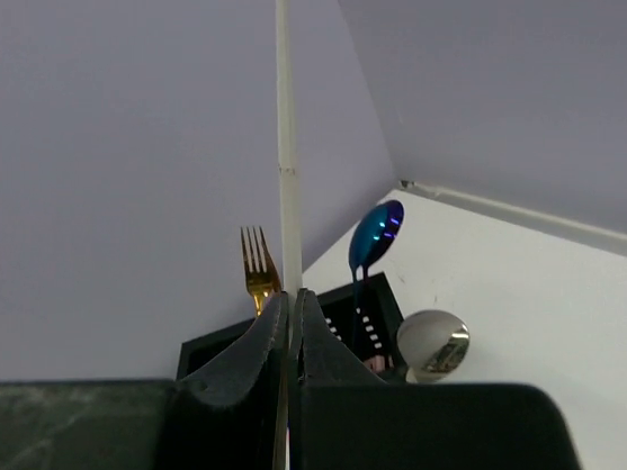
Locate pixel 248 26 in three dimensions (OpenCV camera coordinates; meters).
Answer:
(-0.071, -0.228, 0.488)

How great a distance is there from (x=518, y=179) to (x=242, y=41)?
14.18 inches

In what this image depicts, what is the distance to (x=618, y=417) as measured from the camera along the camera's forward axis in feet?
1.10

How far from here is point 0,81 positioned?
0.37 meters

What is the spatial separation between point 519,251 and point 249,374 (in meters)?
0.48

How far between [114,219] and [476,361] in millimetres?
386

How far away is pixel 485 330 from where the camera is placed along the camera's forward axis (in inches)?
17.17

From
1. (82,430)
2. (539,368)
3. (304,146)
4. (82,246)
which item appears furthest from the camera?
(304,146)

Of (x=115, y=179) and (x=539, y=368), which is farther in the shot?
(x=115, y=179)

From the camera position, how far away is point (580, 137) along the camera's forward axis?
444 millimetres

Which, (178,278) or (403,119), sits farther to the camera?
(403,119)

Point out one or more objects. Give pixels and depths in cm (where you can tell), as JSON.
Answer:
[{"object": "chopstick", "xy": [284, 142]}, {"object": "blue spoon", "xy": [376, 235], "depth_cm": 33.0}, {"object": "silver spoon", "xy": [432, 345], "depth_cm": 25.7}, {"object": "gold fork", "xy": [254, 270], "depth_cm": 36.5}]

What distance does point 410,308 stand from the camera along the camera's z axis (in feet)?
1.62

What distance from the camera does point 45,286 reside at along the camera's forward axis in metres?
0.43

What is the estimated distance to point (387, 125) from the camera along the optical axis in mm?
644

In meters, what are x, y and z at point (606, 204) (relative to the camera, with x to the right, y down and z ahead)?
(0.311, -0.033, 0.470)

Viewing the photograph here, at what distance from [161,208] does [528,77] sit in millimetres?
402

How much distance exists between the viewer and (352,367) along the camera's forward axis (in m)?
0.08
